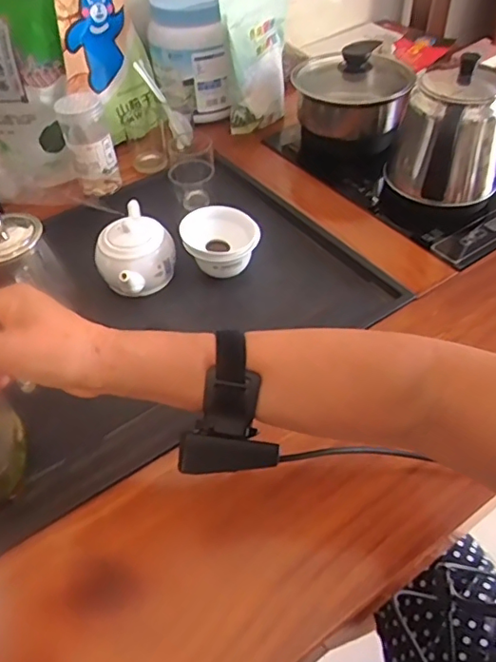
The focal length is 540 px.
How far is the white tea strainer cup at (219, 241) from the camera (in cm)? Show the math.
Opposite edges: (179, 236), (260, 236)
Real size ≈ 8.5 cm
Size in the image = 260 − 179 = 81 px
Distance from the camera = focal length × real size ÷ size in the image = 540 × 8.5 ÷ 81 = 56.7 cm
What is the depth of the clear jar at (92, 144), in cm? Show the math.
Opposite edges: (75, 92), (103, 196)
Real size ≈ 12.6 cm
Size in the image = √((103 − 75)² + (196 − 92)²) = 108 px
Distance from the camera = focal length × real size ÷ size in the image = 540 × 12.6 ÷ 108 = 63.0 cm
